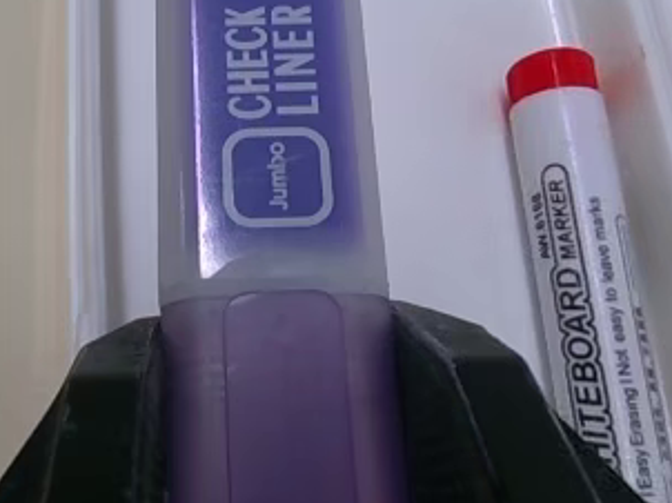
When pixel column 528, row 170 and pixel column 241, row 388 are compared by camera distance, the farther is pixel column 528, row 170.
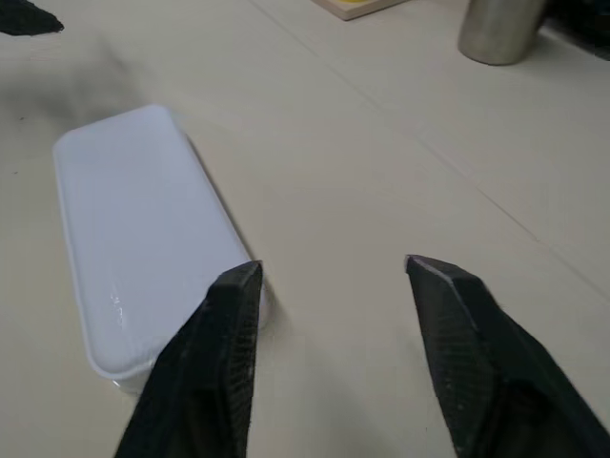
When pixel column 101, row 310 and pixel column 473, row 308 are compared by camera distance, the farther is pixel column 101, row 310.
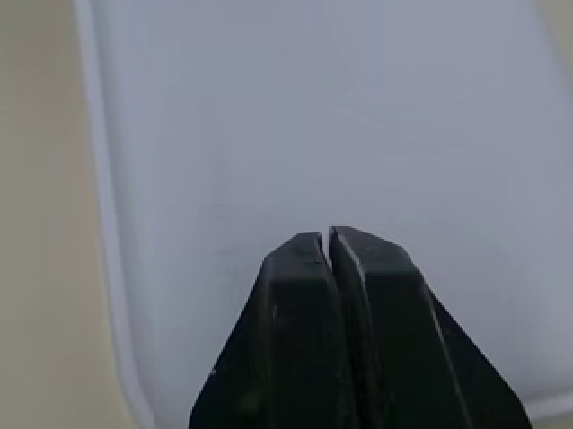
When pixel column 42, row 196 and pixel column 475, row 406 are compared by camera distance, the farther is pixel column 42, row 196.
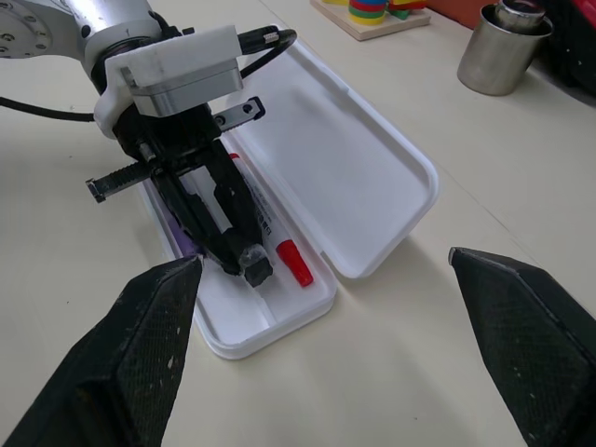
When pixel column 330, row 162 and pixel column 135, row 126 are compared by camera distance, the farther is pixel column 330, row 162.
